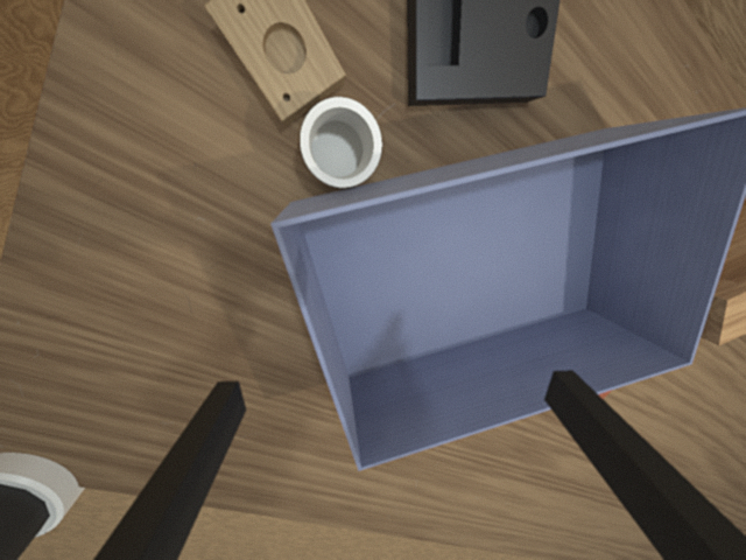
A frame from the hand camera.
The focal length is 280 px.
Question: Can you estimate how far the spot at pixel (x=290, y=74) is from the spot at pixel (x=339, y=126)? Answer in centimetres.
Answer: 4.1 centimetres

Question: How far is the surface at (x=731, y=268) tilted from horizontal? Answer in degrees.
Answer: 90 degrees

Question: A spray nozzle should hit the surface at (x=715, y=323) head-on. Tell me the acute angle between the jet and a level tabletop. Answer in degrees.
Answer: 0 degrees

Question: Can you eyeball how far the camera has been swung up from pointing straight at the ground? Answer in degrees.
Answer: 24 degrees

